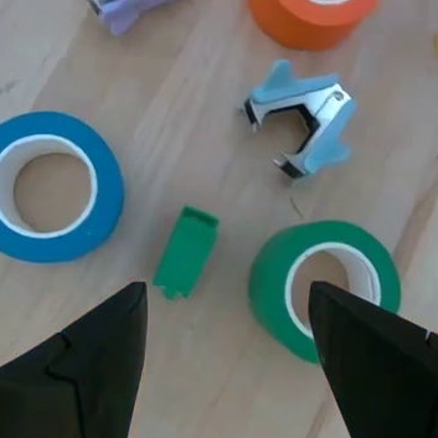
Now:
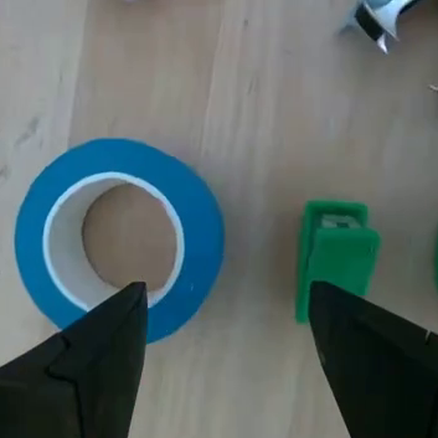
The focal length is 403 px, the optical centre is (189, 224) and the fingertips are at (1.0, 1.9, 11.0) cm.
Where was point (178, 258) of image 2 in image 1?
[87, 209]
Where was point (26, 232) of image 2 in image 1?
out of view
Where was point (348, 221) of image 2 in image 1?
[203, 224]
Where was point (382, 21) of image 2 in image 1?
[257, 113]
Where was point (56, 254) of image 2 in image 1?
out of view
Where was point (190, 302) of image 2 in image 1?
[85, 243]
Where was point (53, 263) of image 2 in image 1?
out of view
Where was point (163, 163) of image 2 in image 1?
[100, 144]
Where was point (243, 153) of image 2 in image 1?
[154, 162]
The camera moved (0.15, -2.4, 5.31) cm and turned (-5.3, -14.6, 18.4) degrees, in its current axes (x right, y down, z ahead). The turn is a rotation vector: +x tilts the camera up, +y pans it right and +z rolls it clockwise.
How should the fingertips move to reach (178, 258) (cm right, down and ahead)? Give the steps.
Same point in image 1: (87, 209)
Lens distortion: small
Without the rotation = (87, 209) rotated by (5.3, 14.6, -18.4) degrees = (185, 189)
Shift in y = 189 - 258 = -69 px
Pixels from centre = 189 - 224 = -35 px
Depth = (focal length * move down - pixels from centre * move ahead) / shift = (403 * (-2.4) - (-35) * 5.31) / (-69) = (-967.2 - (-185.85)) / (-69) = -781.35 / (-69) = 11.3 cm
Right of the camera = (x - centre x) * depth / focal length = (178 - 189) * 11.3 / 403 = -0.3 cm
Down from the camera = (y - centre y) * depth / focal length = (258 - 224) * 11.3 / 403 = 1.0 cm
Offset = (right, down, depth) - fingertips = (-0.3, 1.0, 11.3) - (1.0, 1.9, 11.0) = (-1.3, -0.9, 0.3) cm
Between the fingers? maybe
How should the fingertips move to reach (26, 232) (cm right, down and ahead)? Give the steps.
Same point in image 1: out of view, so can't triangulate
Depth ≈ 12.0 cm
Right of the camera = (x - centre x) * depth / focal length = (26 - 189) * 12.0 / 403 = -4.9 cm
Down from the camera = (y - centre y) * depth / focal length = (232 - 224) * 12.0 / 403 = 0.2 cm
Offset = (right, down, depth) - fingertips = (-4.9, 0.2, 12.0) - (1.0, 1.9, 11.0) = (-5.9, -1.7, 1.0) cm
Between the fingers? no
